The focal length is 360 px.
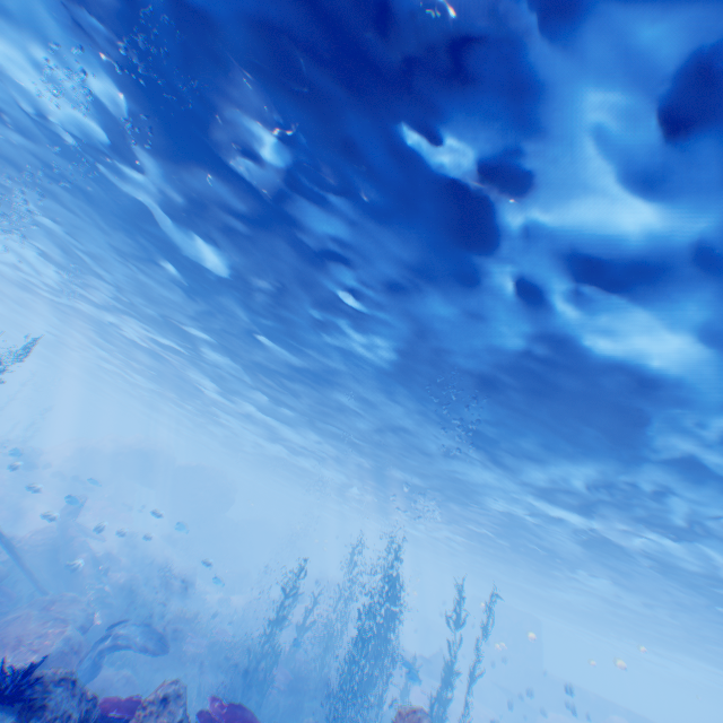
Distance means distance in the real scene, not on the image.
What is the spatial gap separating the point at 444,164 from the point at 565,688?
20.5m

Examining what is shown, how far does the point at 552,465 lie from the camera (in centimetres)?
1426

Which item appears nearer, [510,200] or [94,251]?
[510,200]

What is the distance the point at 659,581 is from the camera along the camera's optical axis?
20.1 m

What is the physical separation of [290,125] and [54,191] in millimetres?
11231

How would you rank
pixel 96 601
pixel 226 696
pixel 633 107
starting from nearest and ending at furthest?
pixel 633 107 → pixel 226 696 → pixel 96 601

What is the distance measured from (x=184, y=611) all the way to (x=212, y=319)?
13839 mm

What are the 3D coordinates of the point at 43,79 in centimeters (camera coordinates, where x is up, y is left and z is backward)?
(694, 783, -890)

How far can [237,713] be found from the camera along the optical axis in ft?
21.2

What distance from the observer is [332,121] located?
6801mm

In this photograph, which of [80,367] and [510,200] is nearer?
[510,200]

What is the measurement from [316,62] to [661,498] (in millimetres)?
16630

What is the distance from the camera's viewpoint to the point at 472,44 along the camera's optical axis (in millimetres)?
5102

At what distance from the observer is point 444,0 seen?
4.86 m

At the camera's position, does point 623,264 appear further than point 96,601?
No

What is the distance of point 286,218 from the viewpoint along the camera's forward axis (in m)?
9.33

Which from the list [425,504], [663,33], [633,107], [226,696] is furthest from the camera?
[425,504]

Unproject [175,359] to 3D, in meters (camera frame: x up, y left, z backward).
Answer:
(0.11, 12.26, -23.84)

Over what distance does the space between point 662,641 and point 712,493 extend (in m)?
34.0

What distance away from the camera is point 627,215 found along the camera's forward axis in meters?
6.04

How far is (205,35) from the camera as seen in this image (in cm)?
649

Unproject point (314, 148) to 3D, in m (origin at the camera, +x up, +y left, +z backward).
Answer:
(4.36, 0.96, -7.40)

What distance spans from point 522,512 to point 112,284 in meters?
24.5
